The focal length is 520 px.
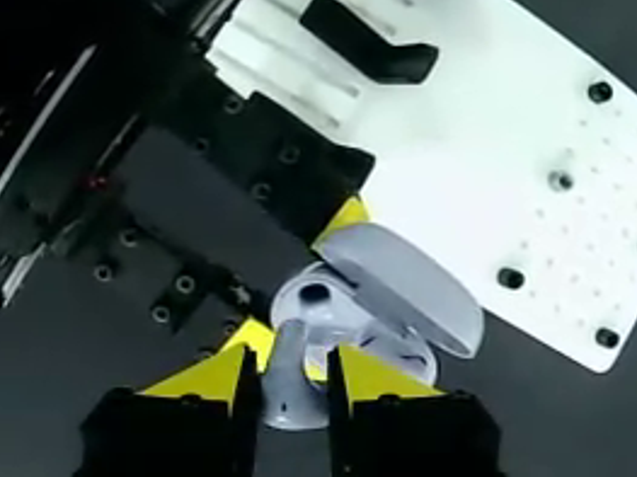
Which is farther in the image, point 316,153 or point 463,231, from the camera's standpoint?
point 463,231

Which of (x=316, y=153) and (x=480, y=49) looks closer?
(x=316, y=153)

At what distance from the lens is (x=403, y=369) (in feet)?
0.440

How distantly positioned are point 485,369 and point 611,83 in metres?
0.183

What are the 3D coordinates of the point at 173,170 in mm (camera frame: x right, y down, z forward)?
(-76, -34, 258)

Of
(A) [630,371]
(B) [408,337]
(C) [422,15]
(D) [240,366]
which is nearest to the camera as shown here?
(D) [240,366]

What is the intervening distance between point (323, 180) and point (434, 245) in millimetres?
143

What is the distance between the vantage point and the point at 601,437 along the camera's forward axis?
0.928 feet

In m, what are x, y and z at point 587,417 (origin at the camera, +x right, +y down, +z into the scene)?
(0.169, 0.120, 0.281)

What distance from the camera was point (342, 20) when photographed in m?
0.227

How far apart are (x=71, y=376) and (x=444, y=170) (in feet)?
0.771

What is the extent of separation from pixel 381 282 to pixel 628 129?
0.235m

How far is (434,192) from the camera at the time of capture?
10.24 inches

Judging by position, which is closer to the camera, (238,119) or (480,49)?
(238,119)

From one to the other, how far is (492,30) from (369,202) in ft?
0.389

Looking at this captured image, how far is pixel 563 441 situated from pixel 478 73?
0.760 ft

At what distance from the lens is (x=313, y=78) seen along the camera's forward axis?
25.2 cm

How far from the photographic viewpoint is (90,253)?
0.450 feet

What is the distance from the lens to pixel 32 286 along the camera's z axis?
25.6cm

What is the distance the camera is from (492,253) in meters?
0.265

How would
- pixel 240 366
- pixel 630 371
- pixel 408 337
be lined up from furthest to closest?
1. pixel 630 371
2. pixel 408 337
3. pixel 240 366

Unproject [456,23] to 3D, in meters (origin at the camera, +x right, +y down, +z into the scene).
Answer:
(0.076, -0.115, 0.254)

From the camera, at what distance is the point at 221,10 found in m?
0.131
